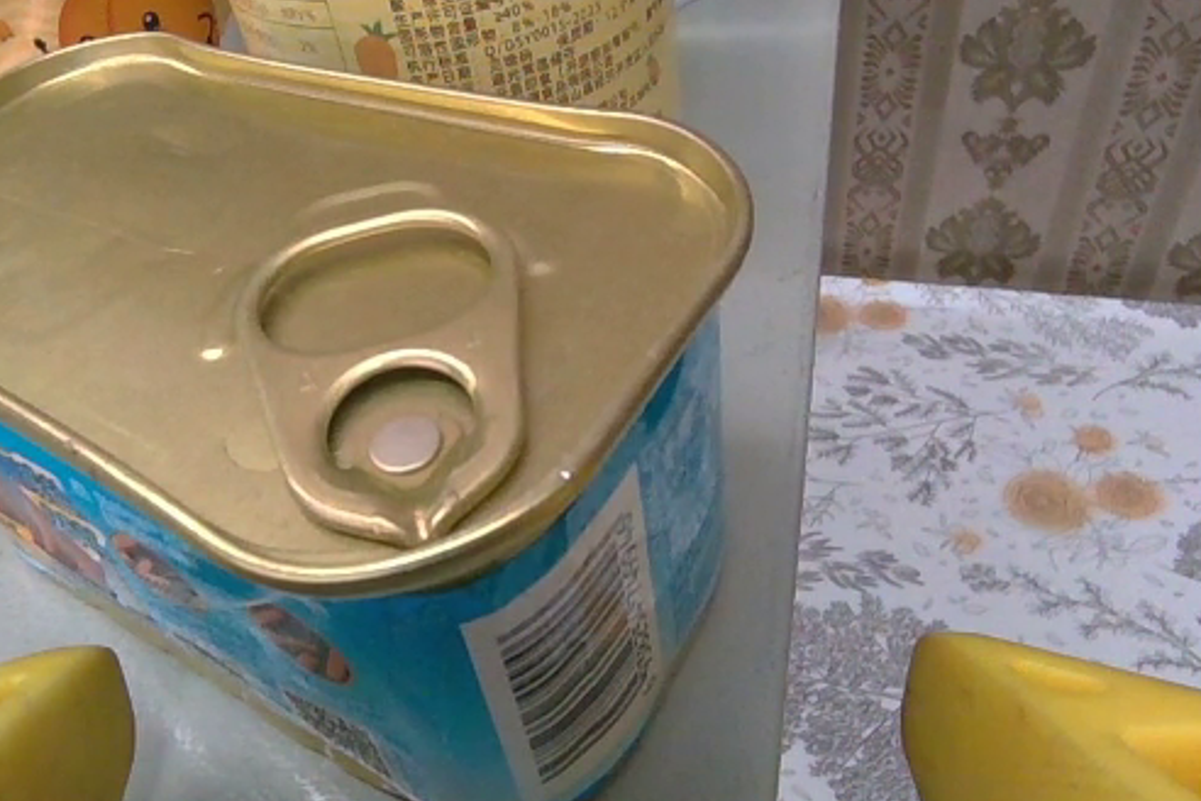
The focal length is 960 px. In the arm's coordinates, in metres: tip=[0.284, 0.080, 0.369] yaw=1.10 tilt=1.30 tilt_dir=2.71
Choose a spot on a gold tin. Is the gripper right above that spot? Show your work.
Gold tin: pixel (269, 313)
Spot straight below the gripper: (519, 687)
Error right in the picture ~ -0.014 m
Error up in the picture ~ 0.013 m
Picture right, in the arm's axes = (cos(yaw), sin(yaw)) = (cos(1.10), sin(1.10)) = (0.454, 0.891)
Picture up, in the arm's axes = (-sin(yaw), cos(yaw)) = (-0.891, 0.454)
Move = error right * picture right + error up * picture up = -0.014 * (0.454, 0.891) + 0.013 * (-0.891, 0.454) = (-0.018, -0.007) m
Goal = tip + move = (0.284, 0.080) + (-0.018, -0.007) = (0.266, 0.073) m
Distance to move = sqrt((-0.018)**2 + (-0.007)**2) = 0.019 m
Lined up (within 0.02 m)? 0.019 < 0.02, so yes
